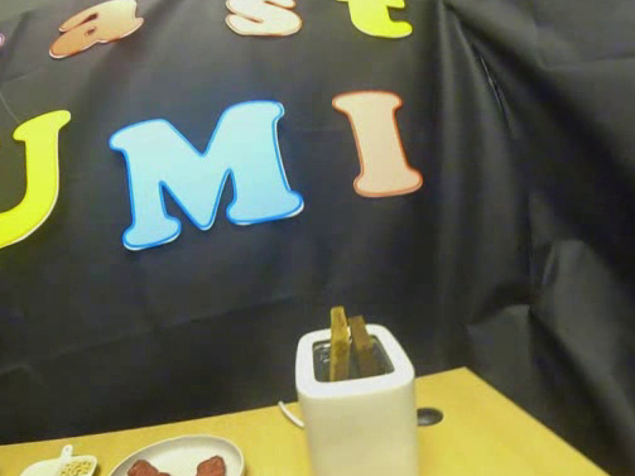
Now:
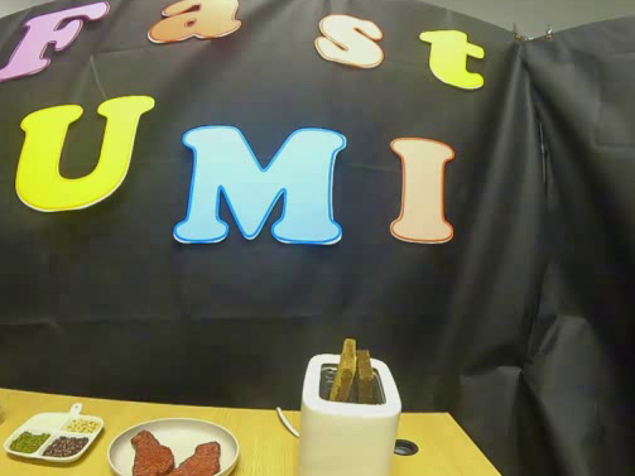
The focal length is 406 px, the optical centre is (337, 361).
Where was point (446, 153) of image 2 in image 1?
[392, 101]
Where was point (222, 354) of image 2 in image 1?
[208, 357]
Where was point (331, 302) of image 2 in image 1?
[309, 277]
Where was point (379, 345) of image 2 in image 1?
[372, 309]
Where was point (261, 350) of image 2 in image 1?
[246, 344]
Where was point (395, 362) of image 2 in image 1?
[395, 324]
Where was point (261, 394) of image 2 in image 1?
[258, 391]
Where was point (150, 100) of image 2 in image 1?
[66, 113]
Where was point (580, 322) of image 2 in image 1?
[577, 245]
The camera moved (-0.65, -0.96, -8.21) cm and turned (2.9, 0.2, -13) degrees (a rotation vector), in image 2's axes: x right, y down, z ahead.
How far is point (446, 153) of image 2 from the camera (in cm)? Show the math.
Match in image 1: (392, 101)
Lens distortion: too large to triangulate
Depth: about 85.7 cm
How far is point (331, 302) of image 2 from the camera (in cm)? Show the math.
Match in image 1: (309, 277)
Lens distortion: too large to triangulate
Depth: about 90.2 cm
